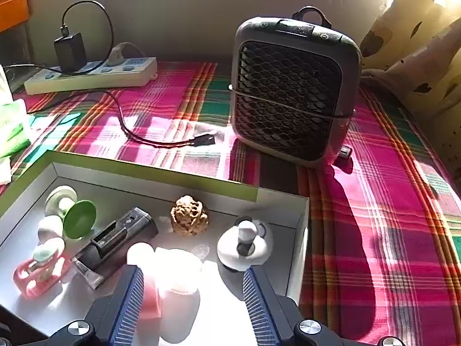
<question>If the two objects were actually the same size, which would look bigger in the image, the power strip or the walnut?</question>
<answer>the walnut</answer>
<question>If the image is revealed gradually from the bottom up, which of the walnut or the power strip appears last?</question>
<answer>the power strip</answer>
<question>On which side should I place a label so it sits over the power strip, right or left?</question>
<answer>left</answer>
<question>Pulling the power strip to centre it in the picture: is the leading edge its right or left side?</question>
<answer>right</answer>
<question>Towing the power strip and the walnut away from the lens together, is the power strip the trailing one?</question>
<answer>no</answer>
